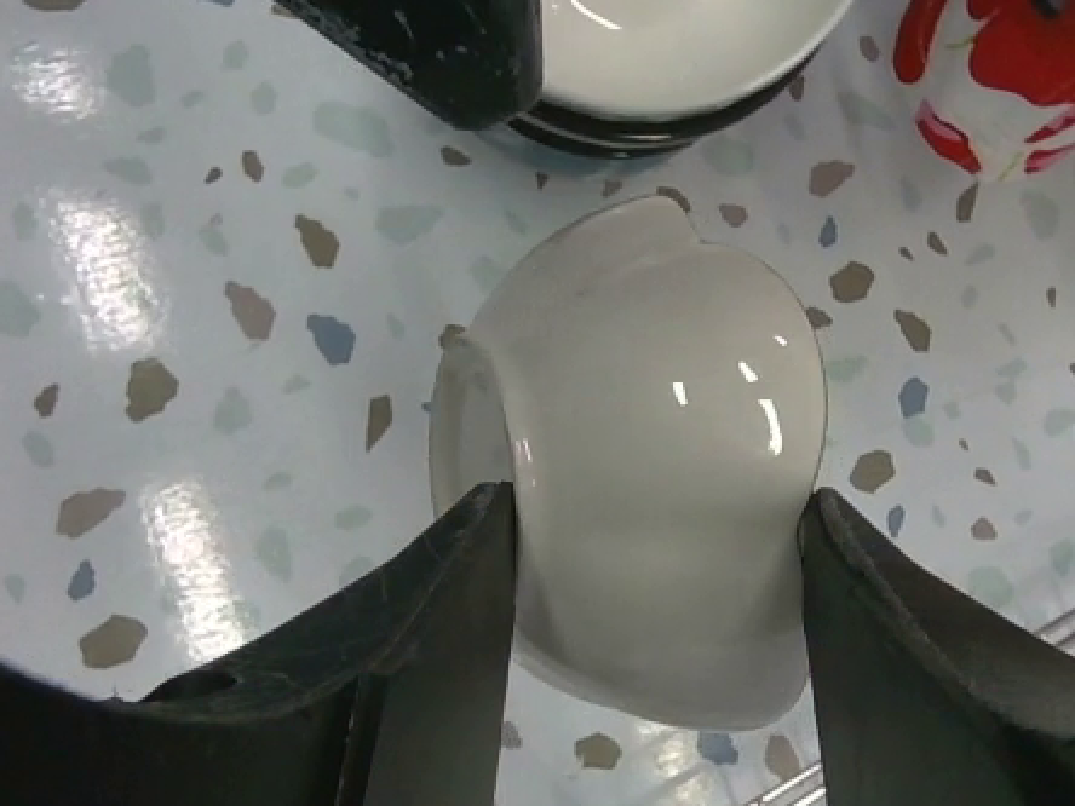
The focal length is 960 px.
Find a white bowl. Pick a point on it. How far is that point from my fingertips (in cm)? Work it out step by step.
Where the fingertips would meet: pixel (659, 512), depth ~ 14.9 cm
White bowl: pixel (635, 376), depth ~ 13.9 cm
Forward = object depth - fingertip depth = 13.9 - 14.9 = -1.0 cm
Right of the fingertips ~ -0.3 cm
Down from the fingertips ~ -2.1 cm
Total distance = sqrt(forward**2 + right**2 + down**2) = sqrt((-1.0)**2 + (-0.3)**2 + (-2.1)**2) = 2.3 cm
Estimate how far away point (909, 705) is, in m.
0.08
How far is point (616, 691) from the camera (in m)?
0.15
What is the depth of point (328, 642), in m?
0.09
